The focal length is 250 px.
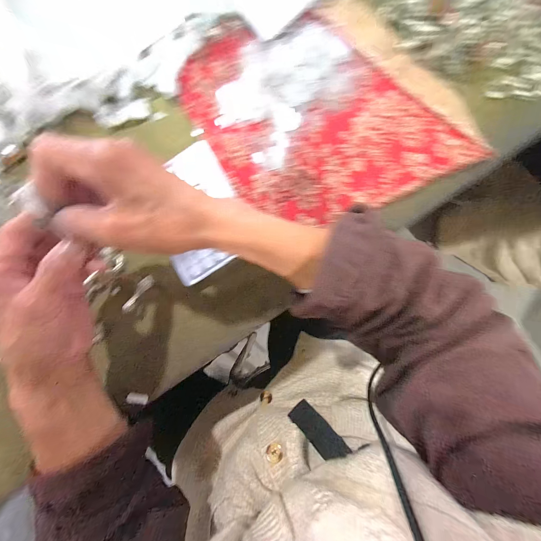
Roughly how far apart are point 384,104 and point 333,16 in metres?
0.106

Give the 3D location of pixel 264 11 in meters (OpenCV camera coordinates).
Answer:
(-0.007, -0.270, 0.247)

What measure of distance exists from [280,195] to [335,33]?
174mm

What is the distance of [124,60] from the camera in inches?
10.44

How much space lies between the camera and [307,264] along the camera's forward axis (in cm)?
19.4

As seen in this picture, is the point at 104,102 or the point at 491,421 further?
the point at 104,102

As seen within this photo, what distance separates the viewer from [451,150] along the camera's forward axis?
9.60 inches

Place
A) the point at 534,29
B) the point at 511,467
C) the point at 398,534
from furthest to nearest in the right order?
1. the point at 534,29
2. the point at 398,534
3. the point at 511,467

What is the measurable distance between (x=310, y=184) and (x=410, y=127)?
0.376 ft

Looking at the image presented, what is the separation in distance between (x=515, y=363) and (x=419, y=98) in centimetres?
24.5

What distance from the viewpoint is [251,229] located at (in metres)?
0.179

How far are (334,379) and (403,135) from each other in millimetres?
315

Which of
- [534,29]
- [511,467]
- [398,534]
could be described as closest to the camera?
[511,467]

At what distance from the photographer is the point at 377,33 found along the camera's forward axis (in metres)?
0.245

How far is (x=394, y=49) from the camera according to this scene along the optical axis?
24.4 centimetres

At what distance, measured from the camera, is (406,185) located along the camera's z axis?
0.817 ft

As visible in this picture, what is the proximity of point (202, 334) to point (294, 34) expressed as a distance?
33.0cm

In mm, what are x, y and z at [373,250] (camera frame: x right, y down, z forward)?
(79, -16, 191)

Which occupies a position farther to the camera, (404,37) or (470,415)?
(404,37)

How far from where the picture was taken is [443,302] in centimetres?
19.4

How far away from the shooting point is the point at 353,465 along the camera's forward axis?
0.220 m

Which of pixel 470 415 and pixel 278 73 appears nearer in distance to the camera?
pixel 470 415

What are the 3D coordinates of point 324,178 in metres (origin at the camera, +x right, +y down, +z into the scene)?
(0.056, -0.097, 0.255)
